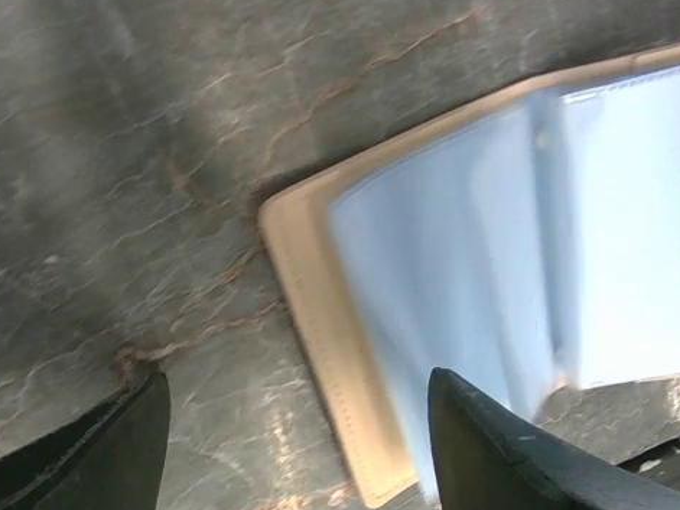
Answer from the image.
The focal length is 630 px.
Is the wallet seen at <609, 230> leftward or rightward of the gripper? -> Right
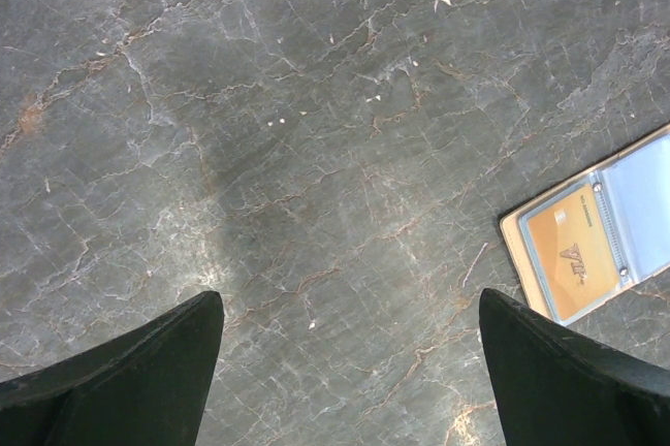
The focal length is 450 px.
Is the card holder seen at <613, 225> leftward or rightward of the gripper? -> Right
